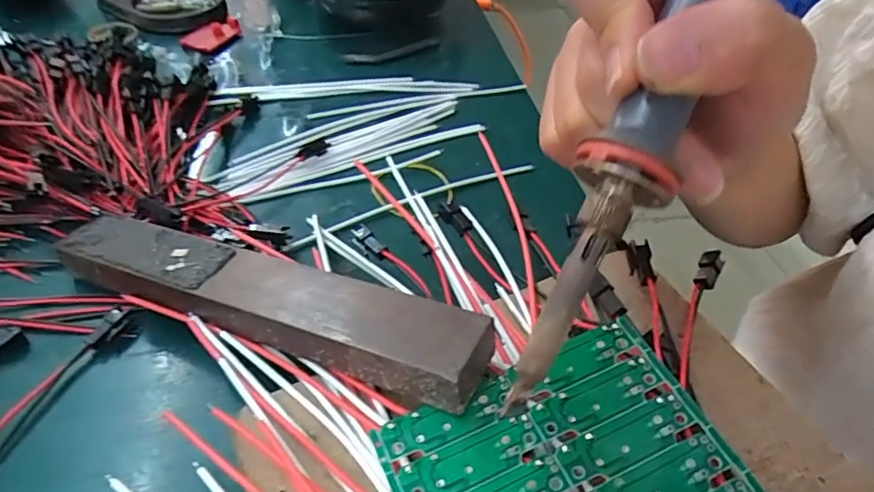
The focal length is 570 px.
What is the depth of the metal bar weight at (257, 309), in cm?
20.8
